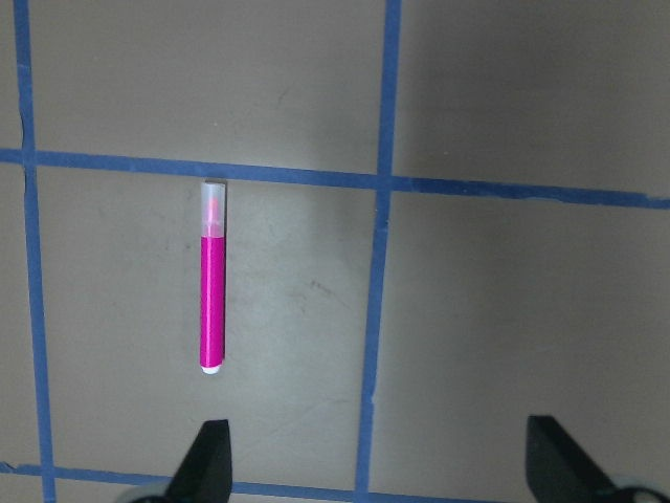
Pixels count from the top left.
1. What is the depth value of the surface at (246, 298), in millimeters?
345 millimeters
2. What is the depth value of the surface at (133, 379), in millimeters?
358 millimeters
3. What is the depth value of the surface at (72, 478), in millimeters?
375 millimeters
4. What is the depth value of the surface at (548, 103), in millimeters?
316 millimeters
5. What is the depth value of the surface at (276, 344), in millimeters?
352 millimeters
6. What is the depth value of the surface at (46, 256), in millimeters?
341 millimeters
